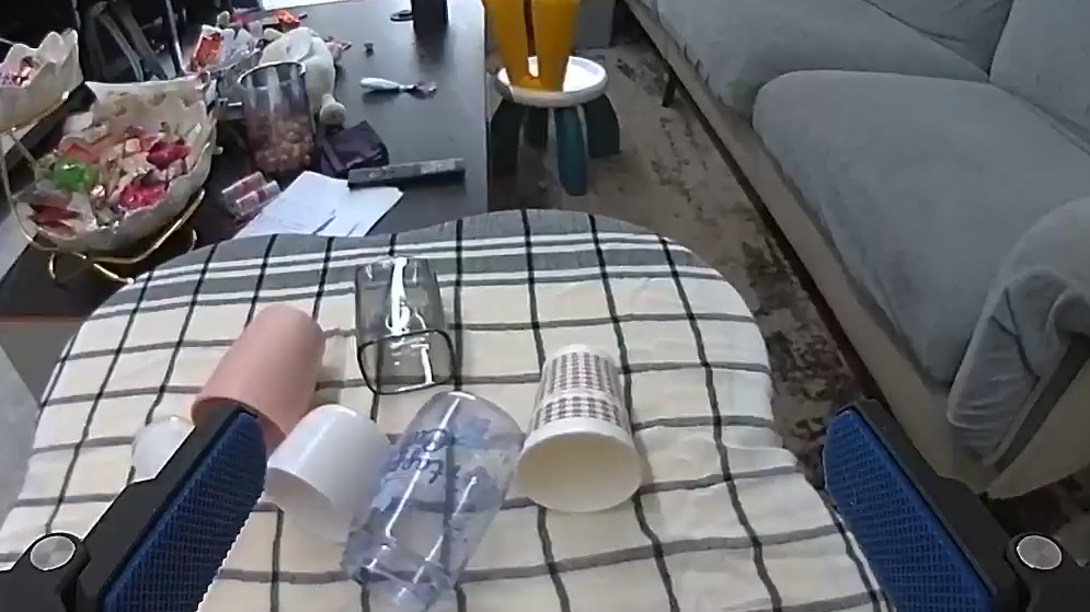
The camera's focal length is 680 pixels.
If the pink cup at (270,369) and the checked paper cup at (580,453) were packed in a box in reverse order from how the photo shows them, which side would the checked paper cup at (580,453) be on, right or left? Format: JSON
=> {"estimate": "left"}
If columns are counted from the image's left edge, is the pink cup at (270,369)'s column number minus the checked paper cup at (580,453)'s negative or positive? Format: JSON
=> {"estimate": "negative"}
